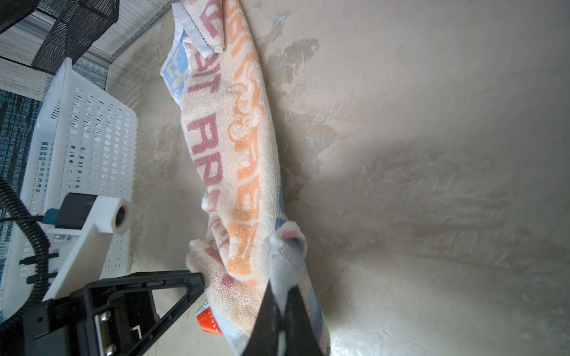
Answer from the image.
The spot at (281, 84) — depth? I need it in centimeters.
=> 20.1 cm
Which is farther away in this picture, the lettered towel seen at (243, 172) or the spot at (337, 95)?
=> the lettered towel seen at (243, 172)
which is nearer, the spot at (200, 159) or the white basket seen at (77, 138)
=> the spot at (200, 159)
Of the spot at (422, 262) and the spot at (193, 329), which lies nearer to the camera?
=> the spot at (422, 262)
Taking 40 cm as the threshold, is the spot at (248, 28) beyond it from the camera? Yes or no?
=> no
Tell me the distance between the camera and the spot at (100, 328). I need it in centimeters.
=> 14.4 cm
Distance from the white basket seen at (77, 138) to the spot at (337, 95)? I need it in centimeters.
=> 35.6 cm
